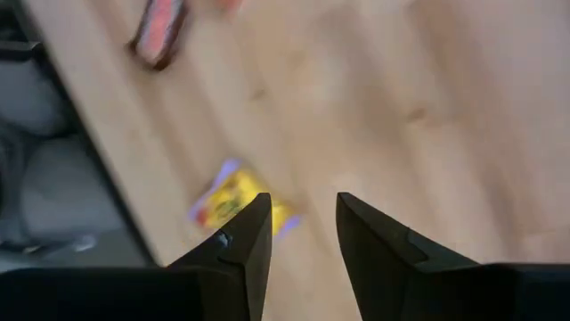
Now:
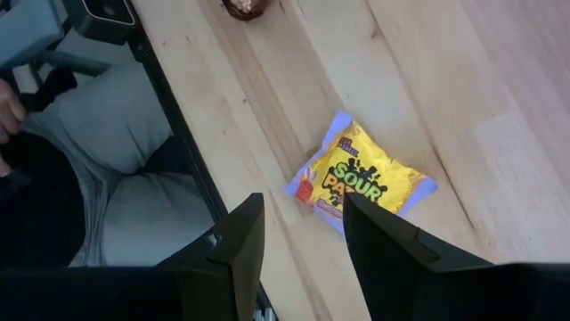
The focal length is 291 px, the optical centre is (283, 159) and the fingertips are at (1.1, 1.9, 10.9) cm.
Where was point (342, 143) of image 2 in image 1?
[231, 184]
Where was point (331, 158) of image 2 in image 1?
[222, 195]
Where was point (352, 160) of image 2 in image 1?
[239, 197]
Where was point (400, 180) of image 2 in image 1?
[276, 213]
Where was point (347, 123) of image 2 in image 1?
[236, 168]
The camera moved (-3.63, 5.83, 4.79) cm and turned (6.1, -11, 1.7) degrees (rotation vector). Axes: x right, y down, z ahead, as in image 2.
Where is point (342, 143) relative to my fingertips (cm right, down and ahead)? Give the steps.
Same point in image 1: (231, 184)
Lens distortion: small
Corrected for the turn = (231, 184) rotated by (-6.1, 11, -1.7) degrees = (288, 216)
Parallax in y = 216 - 143 = 73 px
Pixels from centre = 216 - 159 = 57 px
Depth = (focal length × move down - pixels from centre × move ahead) / parallax = (291 × 5.83 - 57 × 4.79) / 73 = (1696.53 - 273.03) / 73 = 1423.5 / 73 = 19.5 cm
Right of the camera = (x - centre x) × depth / focal length = (342 - 283) × 19.5 / 291 = 4.0 cm
Down from the camera = (y - centre y) × depth / focal length = (143 - 159) × 19.5 / 291 = -1.1 cm
Offset = (right, down, depth) - fingertips = (4.0, -1.1, 19.5) - (1.1, 1.9, 10.9) = (2.9, -3.0, 8.6) cm
Between the fingers? no
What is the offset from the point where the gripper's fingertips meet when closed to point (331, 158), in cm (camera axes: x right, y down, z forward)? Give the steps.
Same point in image 1: (222, 195)
Lens distortion: small
Corrected for the turn = (222, 195) rotated by (-6.1, 11, -1.7) degrees = (280, 227)
Parallax in y = 227 - 158 = 69 px
Pixels from centre = 227 - 159 = 68 px
Depth = (focal length × move down - pixels from centre × move ahead) / parallax = (291 × 5.83 - 68 × 4.79) / 69 = (1696.53 - 325.72) / 69 = 1370.81 / 69 = 19.9 cm
Right of the camera = (x - centre x) × depth / focal length = (331 - 283) × 19.9 / 291 = 3.3 cm
Down from the camera = (y - centre y) × depth / focal length = (158 - 159) × 19.9 / 291 = -0.1 cm
Offset = (right, down, depth) - fingertips = (3.3, -0.1, 19.9) - (1.1, 1.9, 10.9) = (2.2, -2.0, 9.0) cm
Between the fingers? no
